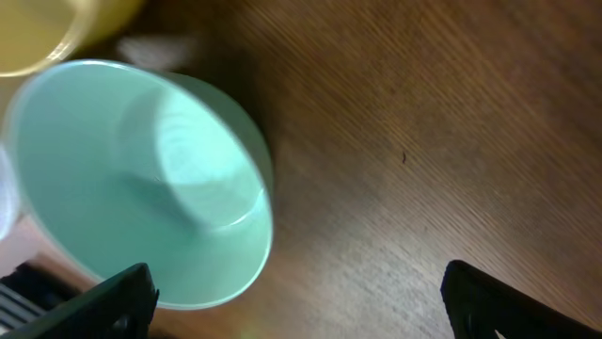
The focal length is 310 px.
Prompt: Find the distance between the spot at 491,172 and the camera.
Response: 144 millimetres

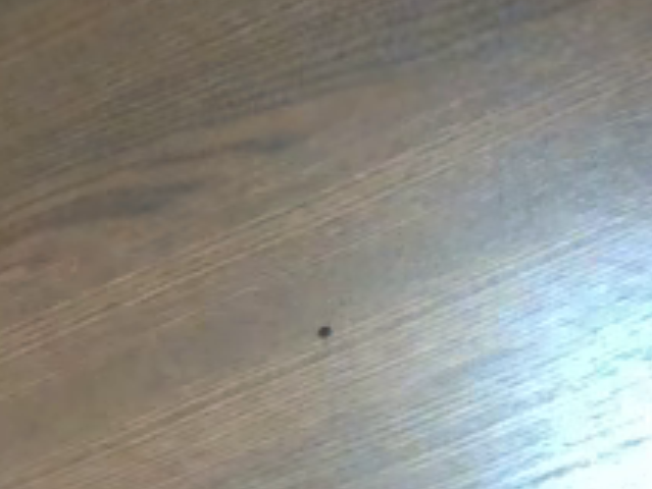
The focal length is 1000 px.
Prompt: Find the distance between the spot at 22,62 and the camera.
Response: 328 millimetres

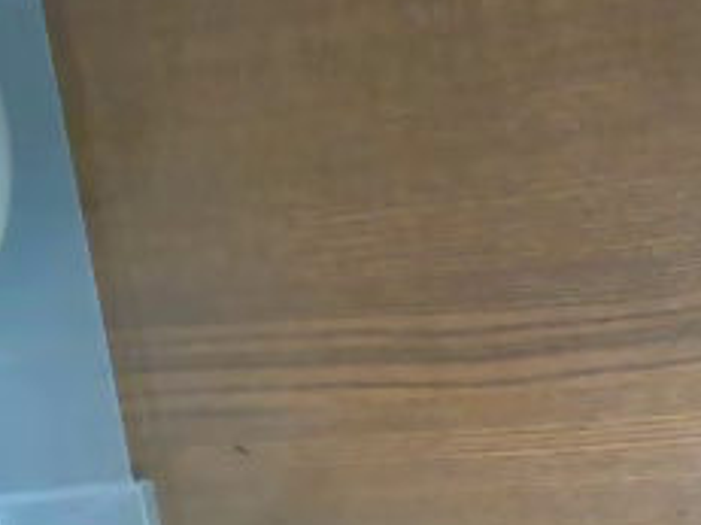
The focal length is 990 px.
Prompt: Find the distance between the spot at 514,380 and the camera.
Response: 363 millimetres

